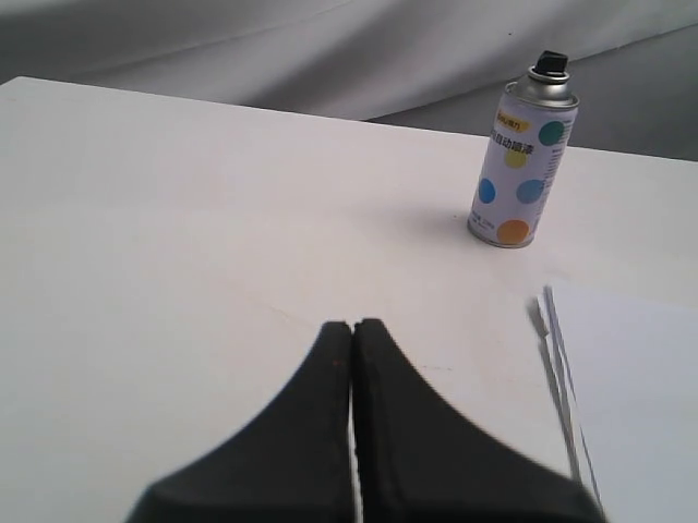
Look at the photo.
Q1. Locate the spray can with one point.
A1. <520, 163>

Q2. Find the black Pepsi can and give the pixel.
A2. No black Pepsi can in this image.

